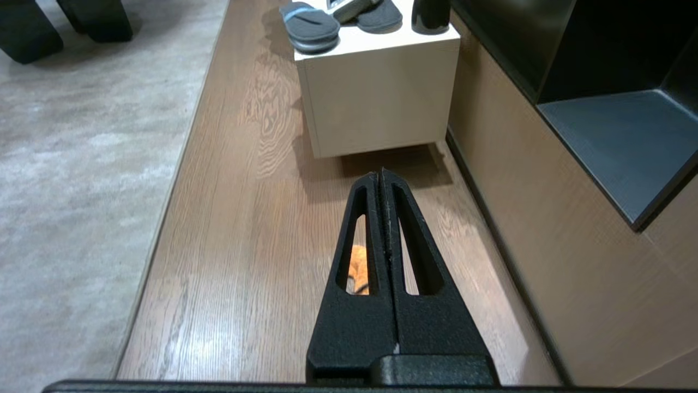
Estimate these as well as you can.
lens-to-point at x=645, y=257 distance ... 44.1 centimeters.
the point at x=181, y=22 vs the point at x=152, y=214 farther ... The point at x=181, y=22.
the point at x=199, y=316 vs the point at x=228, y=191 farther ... The point at x=228, y=191.
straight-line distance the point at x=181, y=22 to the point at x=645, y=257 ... 230.9 centimeters.
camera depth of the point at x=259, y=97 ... 142.7 centimeters.
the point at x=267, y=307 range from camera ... 81.1 centimeters.
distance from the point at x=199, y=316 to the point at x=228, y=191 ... 39.8 centimeters.
